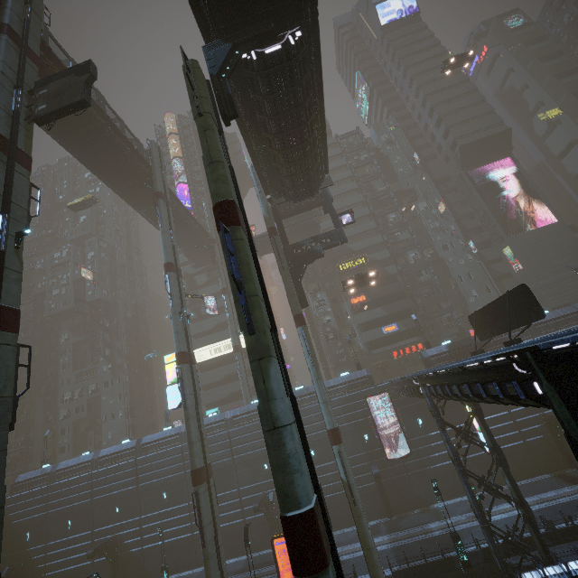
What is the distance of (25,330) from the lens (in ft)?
192

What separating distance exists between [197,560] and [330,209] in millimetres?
39188

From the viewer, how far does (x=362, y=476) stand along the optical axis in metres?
30.4

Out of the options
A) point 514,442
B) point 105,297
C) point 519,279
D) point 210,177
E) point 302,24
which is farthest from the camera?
point 105,297

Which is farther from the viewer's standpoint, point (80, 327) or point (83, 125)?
point (80, 327)

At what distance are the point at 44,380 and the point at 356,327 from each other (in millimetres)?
61038

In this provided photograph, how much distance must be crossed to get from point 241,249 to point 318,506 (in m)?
7.21

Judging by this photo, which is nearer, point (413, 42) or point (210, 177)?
point (210, 177)

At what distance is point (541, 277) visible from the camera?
44.1m

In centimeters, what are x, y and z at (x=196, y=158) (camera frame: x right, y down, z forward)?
(-2004, -2825, 6256)

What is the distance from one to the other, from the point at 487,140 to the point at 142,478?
239 ft

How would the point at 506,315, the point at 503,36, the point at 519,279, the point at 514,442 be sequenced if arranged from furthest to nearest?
1. the point at 503,36
2. the point at 519,279
3. the point at 514,442
4. the point at 506,315

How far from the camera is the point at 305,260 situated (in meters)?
26.9

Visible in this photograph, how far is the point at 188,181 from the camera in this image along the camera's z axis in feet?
198

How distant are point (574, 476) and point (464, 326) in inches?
873

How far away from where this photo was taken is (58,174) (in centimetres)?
7406

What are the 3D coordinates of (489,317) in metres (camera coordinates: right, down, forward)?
(13.65, 1.94, 19.72)

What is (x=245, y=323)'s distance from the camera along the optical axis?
26.9 feet

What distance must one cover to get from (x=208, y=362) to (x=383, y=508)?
32379 mm

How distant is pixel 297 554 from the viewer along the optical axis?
6.22 metres

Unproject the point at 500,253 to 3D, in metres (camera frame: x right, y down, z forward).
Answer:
(36.07, -6.08, 49.22)

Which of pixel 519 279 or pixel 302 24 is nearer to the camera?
pixel 302 24

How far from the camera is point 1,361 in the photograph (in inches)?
435
